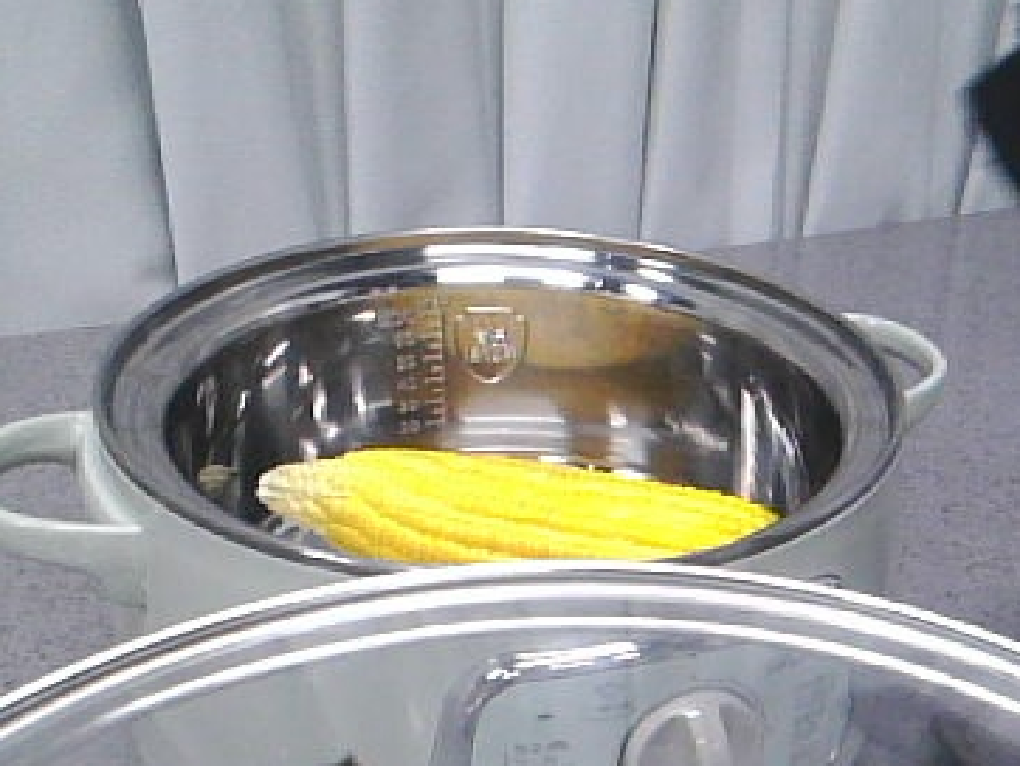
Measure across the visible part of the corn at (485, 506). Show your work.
Actual size: about 16.3 cm
Endpoints: (274, 506), (767, 506)
Apparent size = 767 - 274 = 493 px
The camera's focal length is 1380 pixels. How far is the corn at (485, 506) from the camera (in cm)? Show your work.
Distance from the camera = focal length * actual size / apparent size = 1380 * 16.3 / 493 = 45.6 cm
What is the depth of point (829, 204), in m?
0.94
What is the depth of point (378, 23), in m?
0.72
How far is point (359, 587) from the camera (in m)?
0.19
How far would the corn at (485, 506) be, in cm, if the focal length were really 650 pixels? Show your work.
Distance from the camera = focal length * actual size / apparent size = 650 * 16.3 / 493 = 21.5 cm
